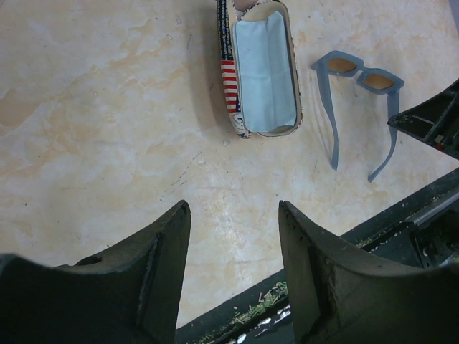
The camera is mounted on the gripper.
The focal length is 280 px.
1. Tool tip moves 0.3 metres along its heading. Still short of the flag-patterned case located at (228, 79) afterwards? (yes/no)
no
2. Compared with the jaws, is the light blue cloth located at (265, 72) on the left or the right? Reply in plain English.
Should be right.
3. Along the gripper's pointing direction, how far is the fingertip plane from the light blue cloth located at (265, 72)? Reply in plain English.
Roughly 0.224 metres.
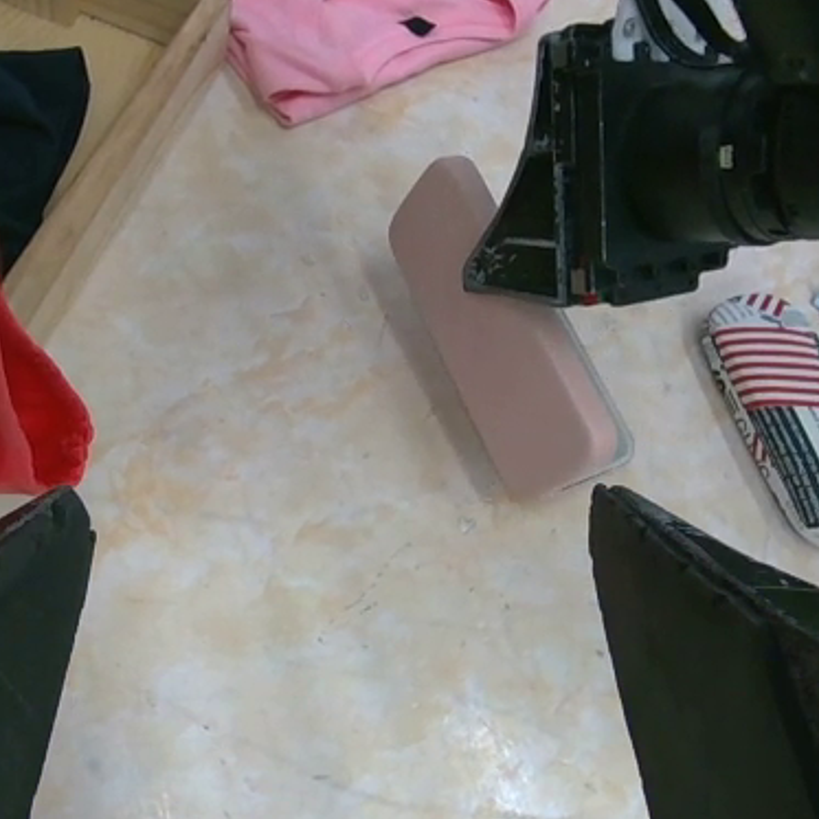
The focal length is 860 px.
4. Tool tip moves 0.09 metres along its heading. Still short of the pink case located at (501, 365) afterwards? (yes/no)
yes
5. Compared with the jaws, is the pink case located at (501, 365) on the left or the right? Reply in plain English.
Should be right.
6. Along the gripper's pointing direction, how far is the fingertip plane from the flag-patterned case located at (809, 446)? Reply in plain English.
Roughly 0.201 metres.
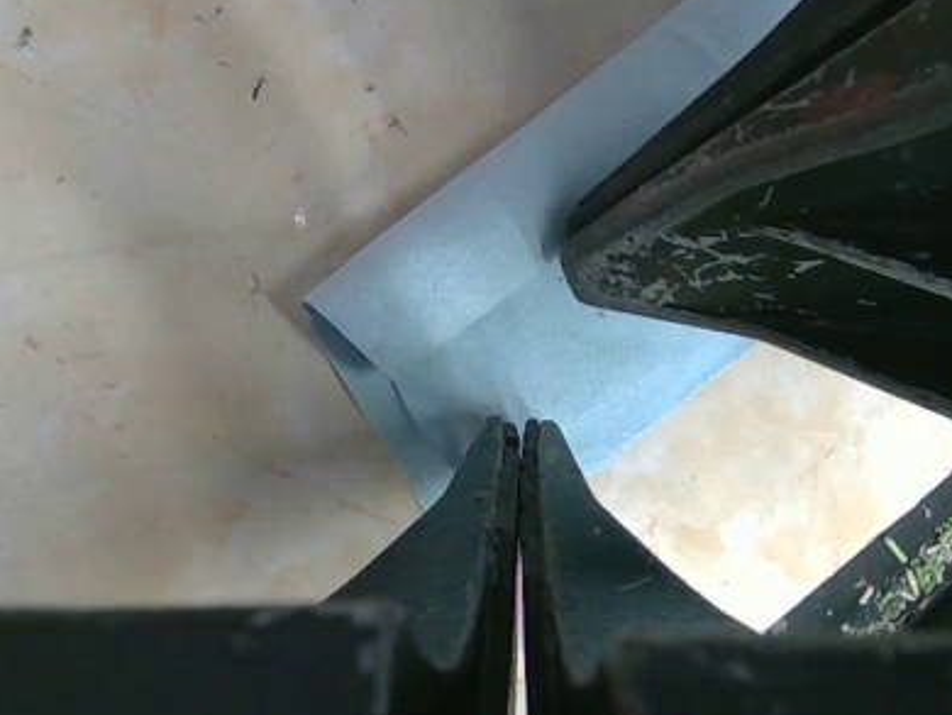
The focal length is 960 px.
7. Along the gripper's pointing direction, how far is the fingertip plane from the light blue cloth located at (482, 286)? Reply in plain English.
Roughly 0.015 metres.
